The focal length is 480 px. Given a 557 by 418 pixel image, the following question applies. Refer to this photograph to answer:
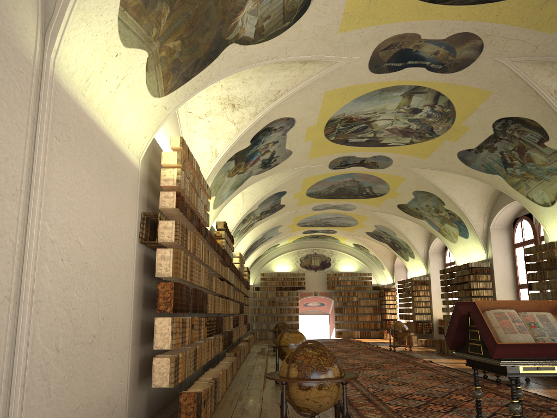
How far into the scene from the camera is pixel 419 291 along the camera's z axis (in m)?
27.2

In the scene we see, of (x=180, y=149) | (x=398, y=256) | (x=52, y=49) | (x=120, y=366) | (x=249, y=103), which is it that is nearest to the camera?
(x=52, y=49)

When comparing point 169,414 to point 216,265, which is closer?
point 169,414

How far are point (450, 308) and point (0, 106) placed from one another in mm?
21210

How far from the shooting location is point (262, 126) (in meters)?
12.3

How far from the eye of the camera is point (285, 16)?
8.20m

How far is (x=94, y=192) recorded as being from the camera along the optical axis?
5.66 m

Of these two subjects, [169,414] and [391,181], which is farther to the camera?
[391,181]

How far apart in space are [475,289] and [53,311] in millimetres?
19457

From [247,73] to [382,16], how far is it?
9.81 feet

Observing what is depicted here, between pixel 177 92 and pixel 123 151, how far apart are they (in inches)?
63.1

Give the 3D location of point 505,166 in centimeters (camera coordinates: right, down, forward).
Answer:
(713, -165, 1519)

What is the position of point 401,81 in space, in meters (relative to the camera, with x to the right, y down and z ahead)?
(3.09, -3.43, 12.09)

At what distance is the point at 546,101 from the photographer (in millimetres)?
11564

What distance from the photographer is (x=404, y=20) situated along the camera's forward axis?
9.48 meters

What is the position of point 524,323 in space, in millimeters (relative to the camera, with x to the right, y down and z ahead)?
(3237, 1379, 6343)

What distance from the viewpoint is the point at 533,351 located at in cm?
610

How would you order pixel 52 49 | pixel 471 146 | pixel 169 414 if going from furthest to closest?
pixel 471 146, pixel 169 414, pixel 52 49

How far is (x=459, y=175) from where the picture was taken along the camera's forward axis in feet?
60.0

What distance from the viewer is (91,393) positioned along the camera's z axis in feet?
18.2

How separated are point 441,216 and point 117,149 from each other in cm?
1804

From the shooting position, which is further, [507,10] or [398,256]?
[398,256]

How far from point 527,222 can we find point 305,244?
67.4 feet
